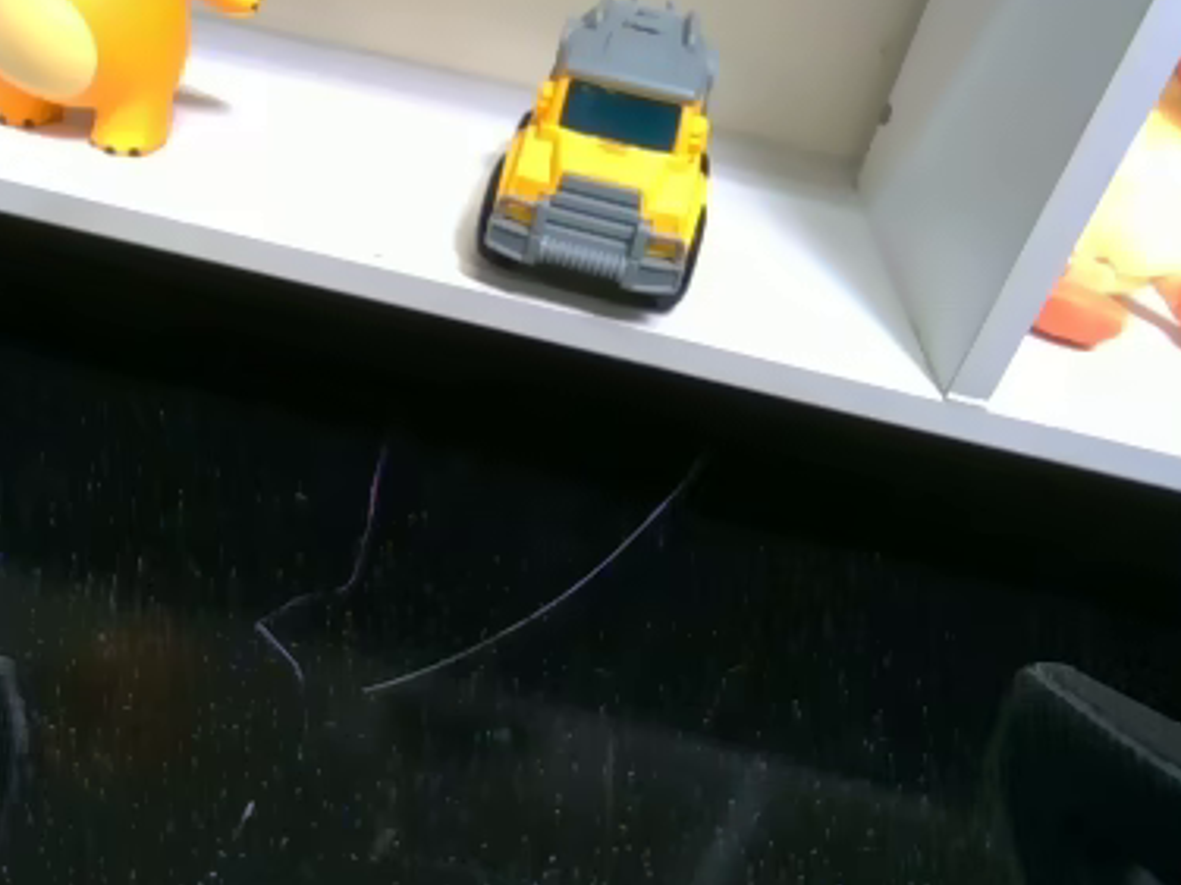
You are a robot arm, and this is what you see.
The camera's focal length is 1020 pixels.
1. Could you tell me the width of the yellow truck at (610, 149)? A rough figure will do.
My estimate is 0.05 metres.
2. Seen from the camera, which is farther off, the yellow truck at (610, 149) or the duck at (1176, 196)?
It would be the duck.
